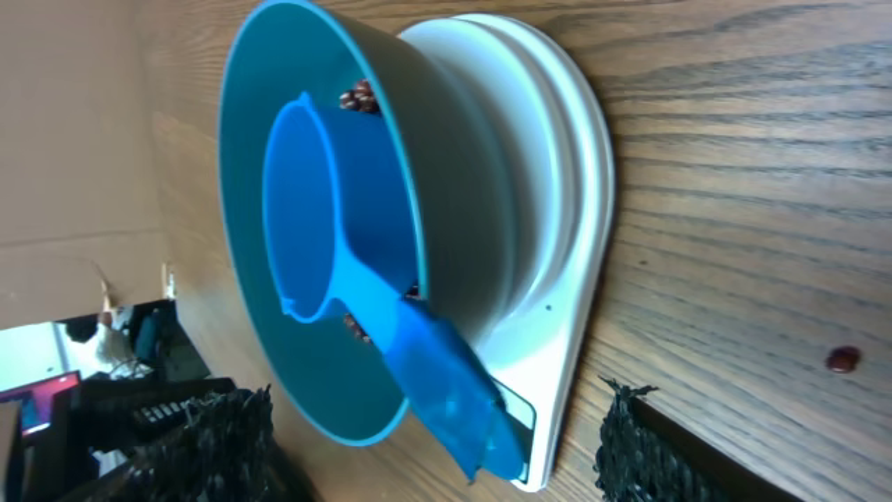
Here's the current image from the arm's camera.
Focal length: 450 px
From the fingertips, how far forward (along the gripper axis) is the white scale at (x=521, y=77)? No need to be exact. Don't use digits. one hundred two millimetres
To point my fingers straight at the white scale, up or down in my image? up
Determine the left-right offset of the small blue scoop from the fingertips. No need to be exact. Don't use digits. thirty-two millimetres left
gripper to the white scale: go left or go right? right
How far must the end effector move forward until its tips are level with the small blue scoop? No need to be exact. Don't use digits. fifty-eight millimetres
